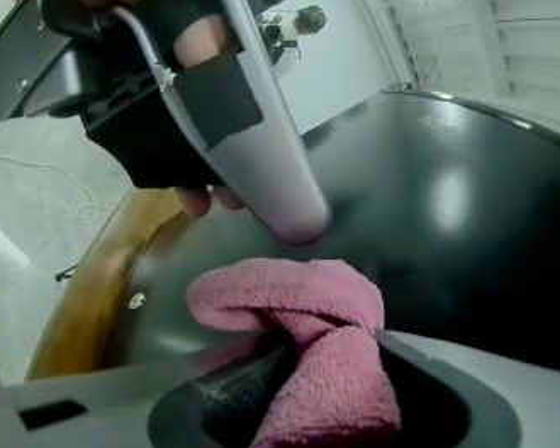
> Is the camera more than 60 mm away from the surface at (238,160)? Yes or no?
Yes
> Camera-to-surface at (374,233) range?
166 mm
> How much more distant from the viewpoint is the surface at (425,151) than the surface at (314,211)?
93 mm
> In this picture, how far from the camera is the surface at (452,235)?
129 mm
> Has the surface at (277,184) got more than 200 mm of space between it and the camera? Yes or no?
No
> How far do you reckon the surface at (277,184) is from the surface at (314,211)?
20 mm
